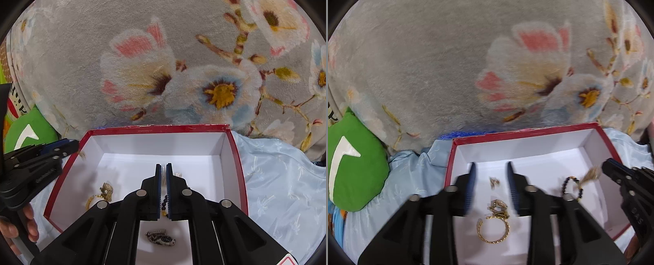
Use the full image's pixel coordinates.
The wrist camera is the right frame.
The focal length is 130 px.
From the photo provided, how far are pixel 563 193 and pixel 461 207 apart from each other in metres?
0.236

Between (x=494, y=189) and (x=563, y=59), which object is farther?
(x=494, y=189)

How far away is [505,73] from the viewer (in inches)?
7.59

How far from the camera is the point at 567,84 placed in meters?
0.210

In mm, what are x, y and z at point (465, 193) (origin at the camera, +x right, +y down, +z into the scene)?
(-18, 43, 80)

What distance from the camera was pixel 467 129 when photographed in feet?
1.011

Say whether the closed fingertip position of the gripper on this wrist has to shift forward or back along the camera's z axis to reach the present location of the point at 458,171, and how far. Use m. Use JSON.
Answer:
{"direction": "forward", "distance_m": 0.099}

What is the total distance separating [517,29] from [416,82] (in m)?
0.193

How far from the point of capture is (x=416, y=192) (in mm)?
228

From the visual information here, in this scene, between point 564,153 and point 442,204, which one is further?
point 564,153

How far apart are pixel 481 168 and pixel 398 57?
0.288 m

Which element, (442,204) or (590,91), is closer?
(442,204)

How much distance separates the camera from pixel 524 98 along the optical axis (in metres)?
0.237

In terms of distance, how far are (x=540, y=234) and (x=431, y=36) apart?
0.794 feet

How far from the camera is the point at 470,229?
184 mm

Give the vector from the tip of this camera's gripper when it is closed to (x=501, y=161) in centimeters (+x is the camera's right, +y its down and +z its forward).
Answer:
(2.4, 3.3, 15.5)

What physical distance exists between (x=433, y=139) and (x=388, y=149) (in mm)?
199

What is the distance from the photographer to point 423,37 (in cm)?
13.0

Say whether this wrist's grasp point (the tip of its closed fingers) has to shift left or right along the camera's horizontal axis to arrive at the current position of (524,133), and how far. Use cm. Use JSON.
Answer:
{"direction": "right", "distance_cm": 6.2}

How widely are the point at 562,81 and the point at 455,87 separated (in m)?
0.205

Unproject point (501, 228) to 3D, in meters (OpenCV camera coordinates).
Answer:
(0.021, 0.178, 0.182)

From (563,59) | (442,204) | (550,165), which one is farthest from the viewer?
(550,165)

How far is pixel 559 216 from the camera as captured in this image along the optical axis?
60 mm

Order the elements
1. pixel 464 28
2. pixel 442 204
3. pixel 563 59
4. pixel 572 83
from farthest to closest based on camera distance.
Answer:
pixel 572 83, pixel 563 59, pixel 464 28, pixel 442 204

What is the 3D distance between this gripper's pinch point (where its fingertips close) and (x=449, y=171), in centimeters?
9.6

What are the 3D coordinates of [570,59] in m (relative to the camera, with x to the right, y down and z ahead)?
(0.144, -0.132, 0.164)

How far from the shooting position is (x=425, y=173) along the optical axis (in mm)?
268
